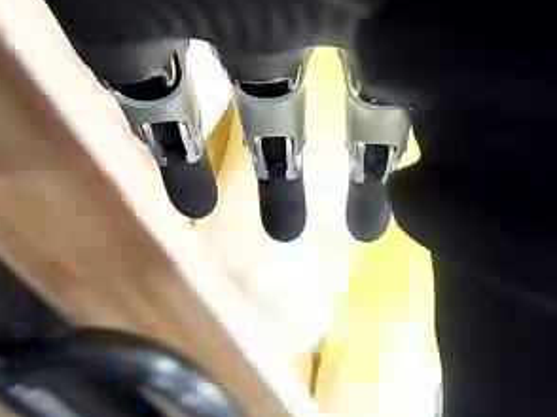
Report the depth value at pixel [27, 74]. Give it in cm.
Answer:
Maybe 14.9 centimeters.
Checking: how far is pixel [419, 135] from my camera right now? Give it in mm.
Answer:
Pixel [419, 135] sits about 68 millimeters away.
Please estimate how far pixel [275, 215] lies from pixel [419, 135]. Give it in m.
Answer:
Approximately 0.116 meters.
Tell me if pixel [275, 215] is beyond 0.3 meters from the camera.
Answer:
No.
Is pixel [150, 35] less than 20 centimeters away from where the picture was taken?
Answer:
Yes.
